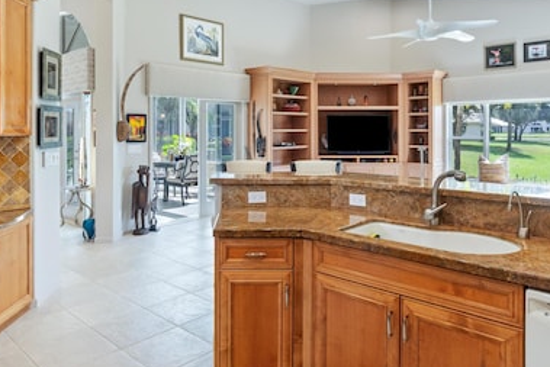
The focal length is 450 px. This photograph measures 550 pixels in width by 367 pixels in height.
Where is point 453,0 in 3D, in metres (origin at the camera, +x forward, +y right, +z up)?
(7.76, 3.12, 3.21)

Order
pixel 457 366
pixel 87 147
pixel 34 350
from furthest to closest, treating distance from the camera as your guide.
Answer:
1. pixel 87 147
2. pixel 34 350
3. pixel 457 366

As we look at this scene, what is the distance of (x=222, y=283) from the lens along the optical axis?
2412 mm

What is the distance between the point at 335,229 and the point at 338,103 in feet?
21.9

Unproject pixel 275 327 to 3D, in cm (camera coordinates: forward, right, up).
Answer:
(244, 0, -74)

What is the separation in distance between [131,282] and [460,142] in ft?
20.4

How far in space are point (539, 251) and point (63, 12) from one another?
7101mm

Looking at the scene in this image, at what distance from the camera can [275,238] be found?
2.39 metres

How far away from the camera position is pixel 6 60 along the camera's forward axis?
3.10m

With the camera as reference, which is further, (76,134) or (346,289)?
(76,134)

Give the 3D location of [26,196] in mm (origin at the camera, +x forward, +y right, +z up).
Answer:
(3542, -1980, -101)

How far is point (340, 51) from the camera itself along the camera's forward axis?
8576 mm

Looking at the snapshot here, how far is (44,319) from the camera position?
138 inches

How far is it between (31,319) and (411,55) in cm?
733

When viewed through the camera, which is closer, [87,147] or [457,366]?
[457,366]

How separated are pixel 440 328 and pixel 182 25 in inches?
235

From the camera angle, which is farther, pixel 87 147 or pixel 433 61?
pixel 433 61

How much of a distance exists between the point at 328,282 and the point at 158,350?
4.74 ft

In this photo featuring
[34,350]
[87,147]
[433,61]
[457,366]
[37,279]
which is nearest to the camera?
[457,366]

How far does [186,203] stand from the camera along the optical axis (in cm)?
787

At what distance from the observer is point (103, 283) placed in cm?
433

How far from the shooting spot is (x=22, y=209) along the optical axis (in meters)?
3.49

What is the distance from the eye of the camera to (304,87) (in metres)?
8.32
